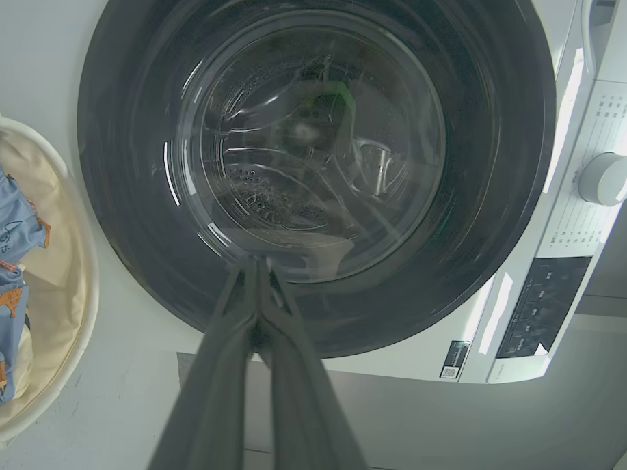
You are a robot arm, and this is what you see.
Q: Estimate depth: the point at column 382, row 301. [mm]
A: Approx. 409 millimetres.
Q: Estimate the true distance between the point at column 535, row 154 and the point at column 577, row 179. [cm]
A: Approx. 9.0 centimetres.
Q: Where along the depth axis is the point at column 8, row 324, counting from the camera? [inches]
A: Approx. 10.0 inches.
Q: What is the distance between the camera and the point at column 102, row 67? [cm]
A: Approx. 29.2 centimetres.
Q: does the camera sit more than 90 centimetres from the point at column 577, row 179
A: Nope.
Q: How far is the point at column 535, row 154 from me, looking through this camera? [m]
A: Approx. 0.316 metres.
